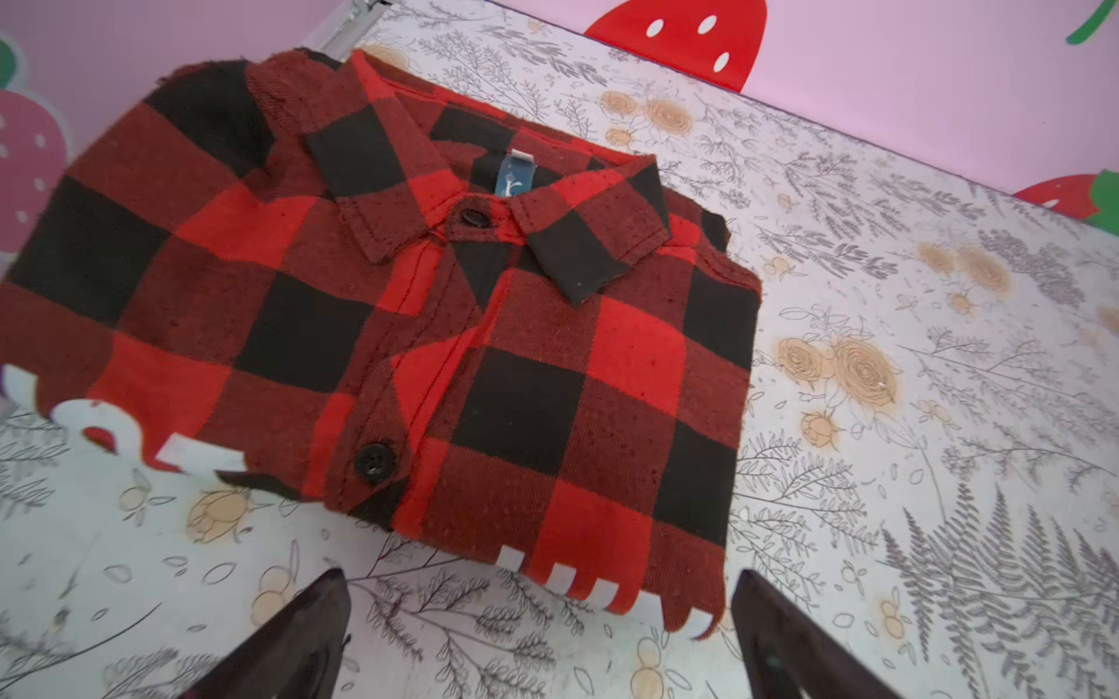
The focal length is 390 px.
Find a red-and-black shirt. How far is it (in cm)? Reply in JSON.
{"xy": [424, 332], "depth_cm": 14.4}
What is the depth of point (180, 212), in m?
0.143
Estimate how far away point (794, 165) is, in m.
0.297
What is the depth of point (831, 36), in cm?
30.6
